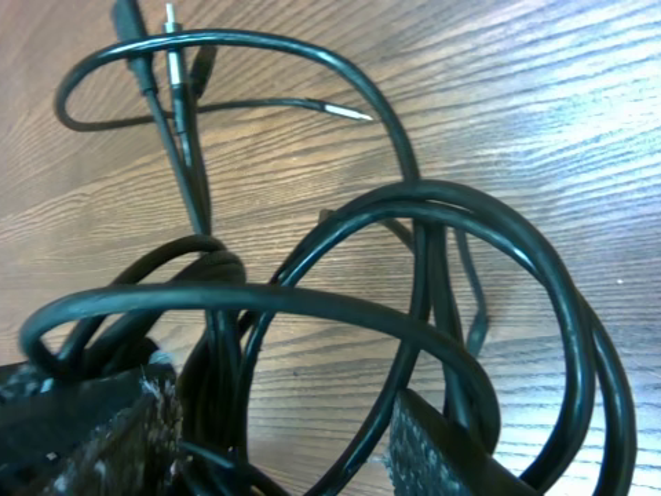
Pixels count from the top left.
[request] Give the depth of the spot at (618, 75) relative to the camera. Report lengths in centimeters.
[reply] 21.0 cm
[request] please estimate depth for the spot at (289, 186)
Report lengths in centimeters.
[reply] 32.0 cm
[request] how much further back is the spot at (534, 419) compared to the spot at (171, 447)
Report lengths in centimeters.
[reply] 16.5 cm
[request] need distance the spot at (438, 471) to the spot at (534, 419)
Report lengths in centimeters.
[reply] 20.7 cm
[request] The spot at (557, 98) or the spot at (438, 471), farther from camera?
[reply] The spot at (557, 98)
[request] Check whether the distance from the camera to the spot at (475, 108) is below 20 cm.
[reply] No
